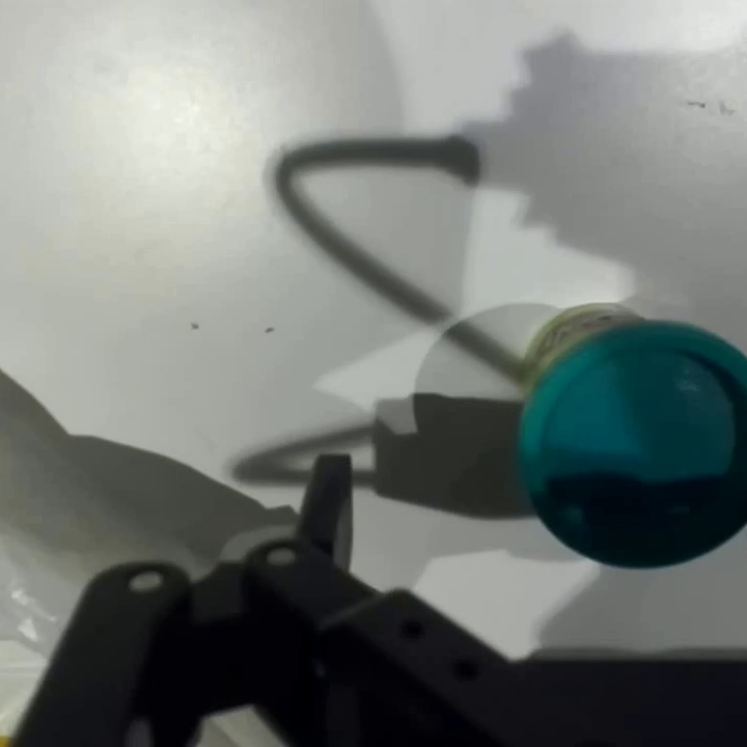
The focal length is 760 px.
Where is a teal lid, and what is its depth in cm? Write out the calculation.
Pixel: (646, 445)
Edges: (645, 567), (656, 321)
Size in pixels = √((656 - 645)² + (567 - 321)²) = 246 px
True size ≈ 4.9 cm
Distance = focal length · true size / size in pixels = 760 · 4.9 / 246 = 15.1 cm
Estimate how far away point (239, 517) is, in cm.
21.6
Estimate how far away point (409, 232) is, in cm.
19.0
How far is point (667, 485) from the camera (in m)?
0.152
